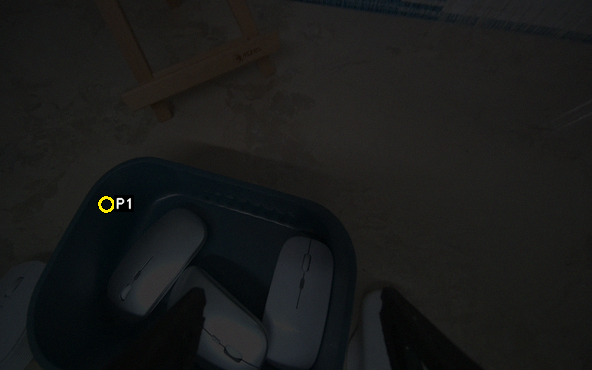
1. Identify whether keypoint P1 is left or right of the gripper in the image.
left
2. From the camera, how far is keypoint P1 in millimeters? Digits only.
203
